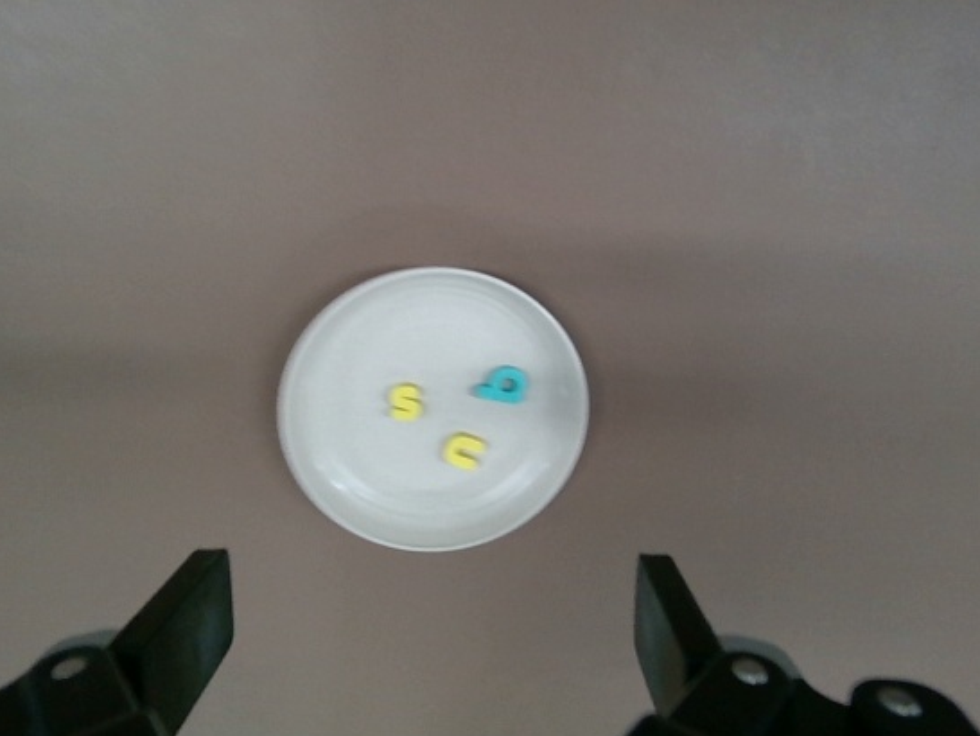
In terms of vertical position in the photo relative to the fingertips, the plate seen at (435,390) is further up.
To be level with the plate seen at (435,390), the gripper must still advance 0.30 m.
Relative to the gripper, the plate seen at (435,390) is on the left.
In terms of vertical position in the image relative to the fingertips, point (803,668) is further down.
